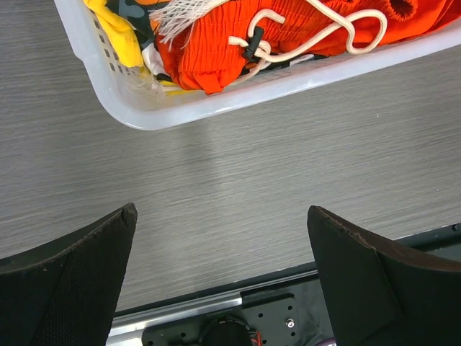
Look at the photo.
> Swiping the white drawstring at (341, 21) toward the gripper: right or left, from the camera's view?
Left
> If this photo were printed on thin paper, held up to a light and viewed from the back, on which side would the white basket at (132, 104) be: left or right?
Right
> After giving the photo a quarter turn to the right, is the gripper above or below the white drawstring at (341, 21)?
Above
